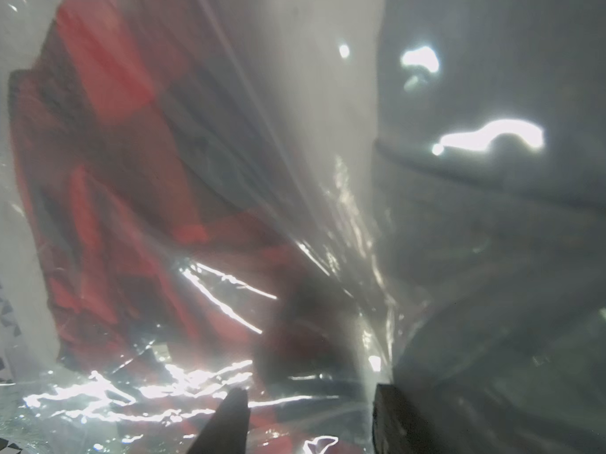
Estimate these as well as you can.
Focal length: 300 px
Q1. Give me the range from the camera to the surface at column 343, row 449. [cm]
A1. Approximately 11.1 centimetres.

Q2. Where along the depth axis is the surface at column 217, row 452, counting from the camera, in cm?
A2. 6.5 centimetres, roughly.

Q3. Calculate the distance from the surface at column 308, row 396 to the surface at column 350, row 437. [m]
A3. Somewhere around 0.019 metres.

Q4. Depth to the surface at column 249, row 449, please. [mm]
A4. I'd estimate 124 millimetres.

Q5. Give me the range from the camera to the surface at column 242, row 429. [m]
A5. 0.084 metres, roughly.

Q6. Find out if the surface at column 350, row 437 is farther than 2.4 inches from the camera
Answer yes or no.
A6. Yes.

